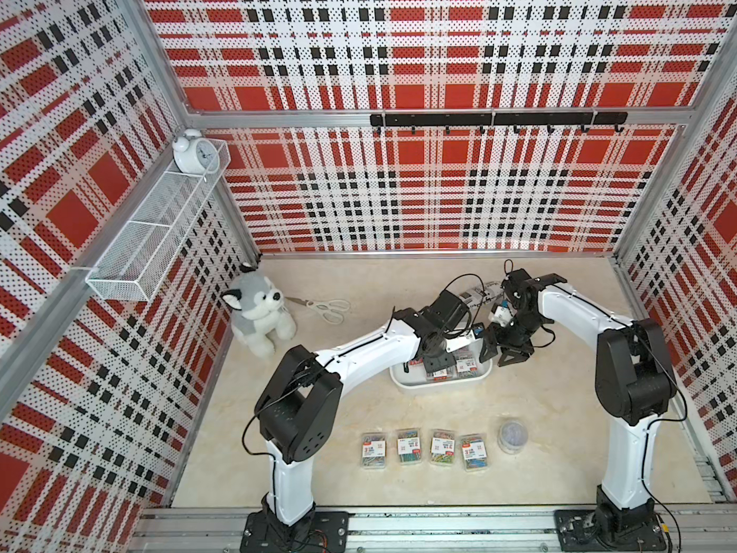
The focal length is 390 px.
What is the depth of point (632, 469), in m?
0.60
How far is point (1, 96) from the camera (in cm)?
52.9
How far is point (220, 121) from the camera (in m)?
0.91
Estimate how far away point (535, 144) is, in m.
1.00
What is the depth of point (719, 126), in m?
0.87
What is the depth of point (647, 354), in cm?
57.9
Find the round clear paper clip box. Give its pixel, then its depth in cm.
(513, 433), 84.6 cm
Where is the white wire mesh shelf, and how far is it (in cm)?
(133, 265), 69.8 cm
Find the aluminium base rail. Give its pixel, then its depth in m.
(455, 530), 0.762 m
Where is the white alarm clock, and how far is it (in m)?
(193, 153), 0.810 m
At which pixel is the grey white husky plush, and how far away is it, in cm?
(261, 319), 93.6 cm
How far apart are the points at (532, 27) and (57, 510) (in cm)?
119.3
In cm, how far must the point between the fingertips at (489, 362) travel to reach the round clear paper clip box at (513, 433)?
16.9
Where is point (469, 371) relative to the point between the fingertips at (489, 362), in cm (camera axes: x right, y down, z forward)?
-4.7, 2.4, 1.4
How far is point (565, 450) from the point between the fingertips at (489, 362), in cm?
25.0
